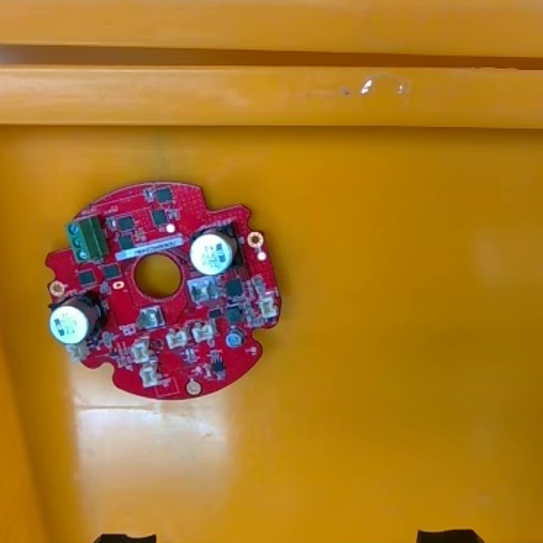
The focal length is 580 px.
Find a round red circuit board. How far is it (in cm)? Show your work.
Position in the image: (162, 289)
Opposite edges: (52, 301), (276, 282)
Size in pixels = sqrt((276 - 52)^2 + (301 - 282)^2) = 225 px
Real size ≈ 9.2 cm
Distance from the camera = focal length * real size / size in pixels = 580 * 9.2 / 225 = 23.7 cm
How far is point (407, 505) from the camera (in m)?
0.294
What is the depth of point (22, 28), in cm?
14.2
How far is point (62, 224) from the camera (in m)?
0.231
